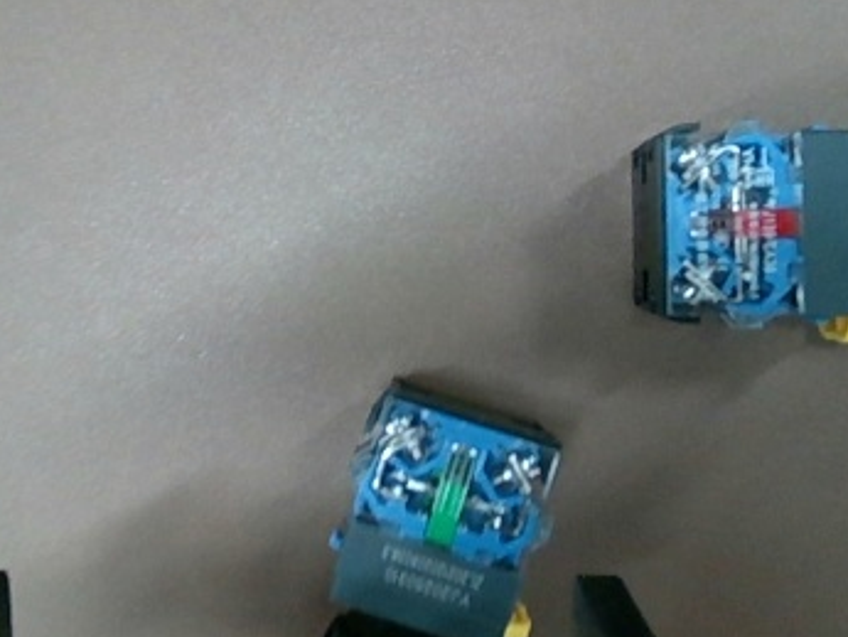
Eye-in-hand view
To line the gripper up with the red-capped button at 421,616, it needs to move 22 mm to the right.
